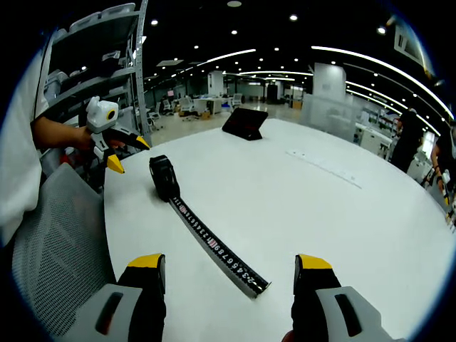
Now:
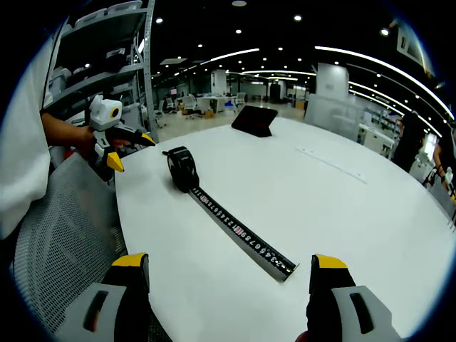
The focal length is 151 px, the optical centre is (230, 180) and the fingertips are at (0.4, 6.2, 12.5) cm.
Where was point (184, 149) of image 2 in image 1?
[164, 159]
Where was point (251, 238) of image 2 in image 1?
[224, 252]
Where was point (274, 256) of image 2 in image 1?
[246, 271]
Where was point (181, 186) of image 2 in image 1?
[162, 195]
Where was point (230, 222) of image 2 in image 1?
[205, 234]
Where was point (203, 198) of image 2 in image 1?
[182, 208]
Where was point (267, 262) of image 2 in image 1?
[238, 278]
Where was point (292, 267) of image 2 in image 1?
[264, 285]
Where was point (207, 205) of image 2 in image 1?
[185, 215]
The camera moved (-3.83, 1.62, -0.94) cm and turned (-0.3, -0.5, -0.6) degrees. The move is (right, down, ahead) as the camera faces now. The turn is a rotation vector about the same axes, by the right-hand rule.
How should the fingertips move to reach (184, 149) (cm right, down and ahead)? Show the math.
Same point in image 1: (164, 159)
Lens distortion: too large to triangulate
Depth ≈ 29.9 cm
Right of the camera ≈ -9.4 cm
Down from the camera ≈ -6.4 cm
Offset = (right, down, depth) - fingertips = (-9.4, -6.4, 29.9) - (0.4, 6.2, 12.5) = (-9.8, -12.6, 17.4) cm
Would closing now pinch that exact spot? no
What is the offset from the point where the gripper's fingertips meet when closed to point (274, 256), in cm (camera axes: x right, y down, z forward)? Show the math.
Same point in image 1: (246, 271)
Lens distortion: too large to triangulate
Depth ≈ 18.0 cm
Right of the camera ≈ 6.0 cm
Down from the camera ≈ 10.2 cm
Offset = (right, down, depth) - fingertips = (6.0, 10.2, 18.0) - (0.4, 6.2, 12.5) = (5.6, 4.0, 5.5) cm
Would closing now pinch that exact spot? no
